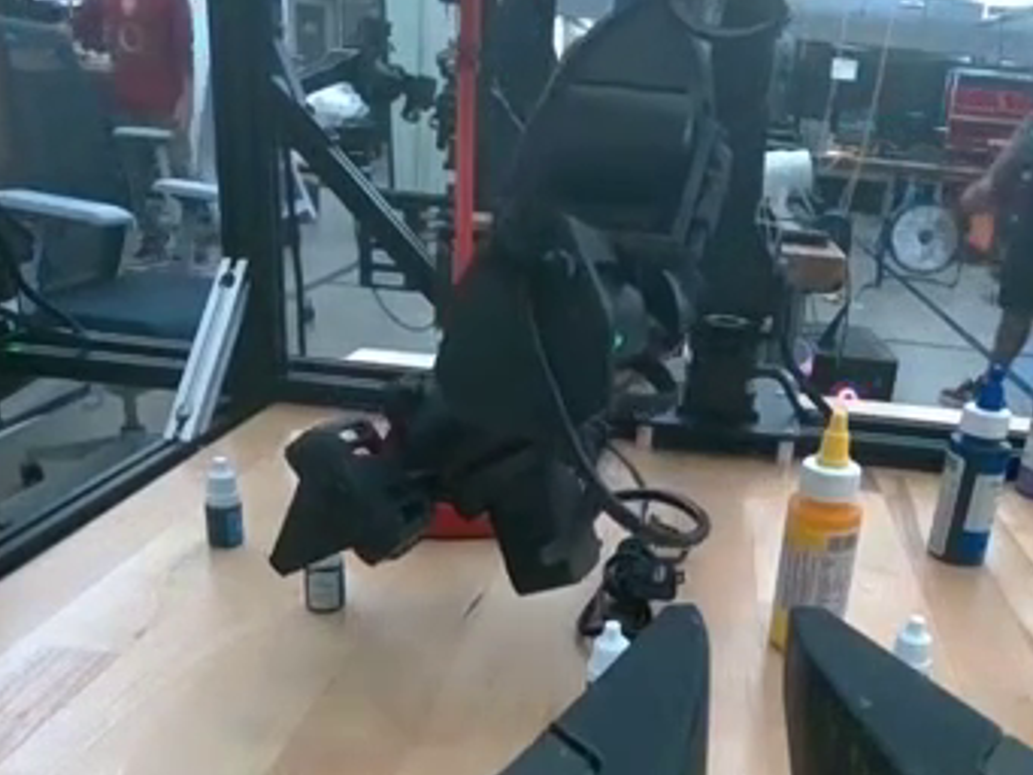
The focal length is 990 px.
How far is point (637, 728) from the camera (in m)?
0.08
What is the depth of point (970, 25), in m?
3.18
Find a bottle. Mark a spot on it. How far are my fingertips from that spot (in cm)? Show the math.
Where the fingertips would meet: pixel (750, 686), depth ≈ 10.9 cm
Bottle: pixel (825, 510), depth ≈ 45.0 cm
Forward = object depth - fingertip depth = 45.0 - 10.9 = 34.1 cm
Right of the fingertips ≈ 6.7 cm
Down from the fingertips ≈ -2.2 cm
Straight-line distance = √(forward² + right² + down²) = √(34.1² + 6.7² + (-2.2)²) = 34.8 cm
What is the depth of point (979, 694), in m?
0.47
